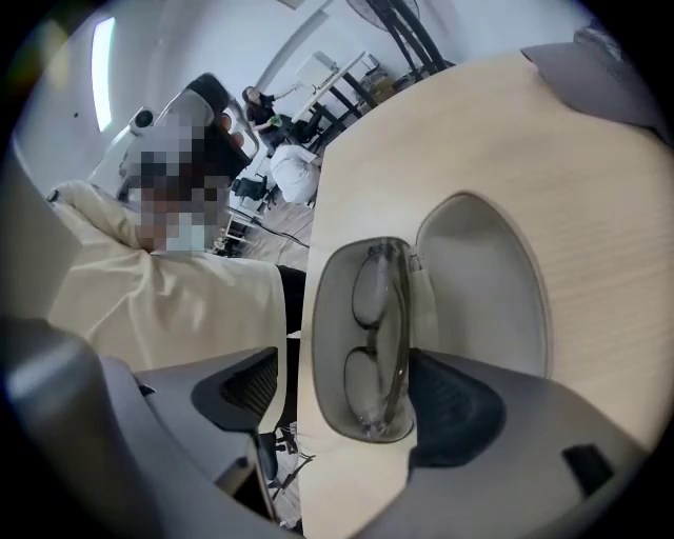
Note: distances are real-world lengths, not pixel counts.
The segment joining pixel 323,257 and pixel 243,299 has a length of 17.5 centimeters.
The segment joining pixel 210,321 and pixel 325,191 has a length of 31.9 centimeters.
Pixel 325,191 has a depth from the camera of 29.9 centimeters.
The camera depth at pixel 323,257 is 26.1 centimeters.
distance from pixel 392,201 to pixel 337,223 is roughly 9.7 centimeters
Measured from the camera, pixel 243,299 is 27.5 centimeters away.
